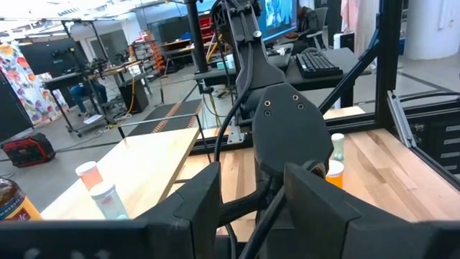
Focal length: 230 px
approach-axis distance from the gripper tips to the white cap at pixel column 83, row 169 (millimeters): 181
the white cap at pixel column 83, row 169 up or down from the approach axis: down
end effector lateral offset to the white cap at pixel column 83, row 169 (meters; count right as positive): -0.213
